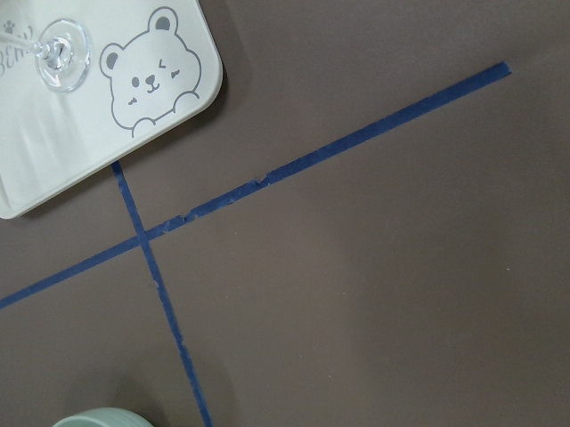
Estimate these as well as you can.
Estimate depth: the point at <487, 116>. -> It's 27.5 centimeters away.
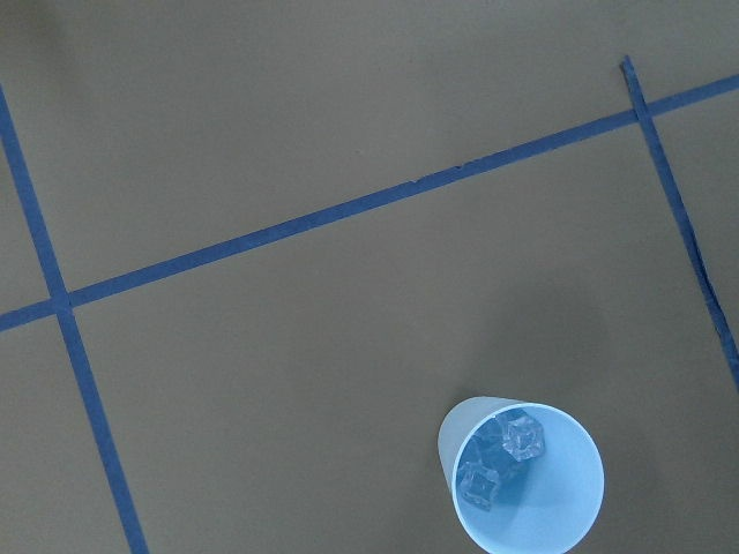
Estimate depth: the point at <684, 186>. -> It's 36.8 centimeters away.
